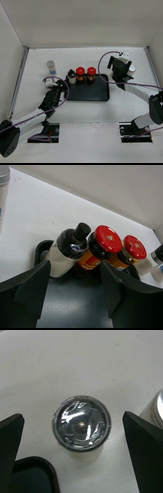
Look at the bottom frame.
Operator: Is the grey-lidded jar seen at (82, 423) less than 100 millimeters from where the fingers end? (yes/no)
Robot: Yes.
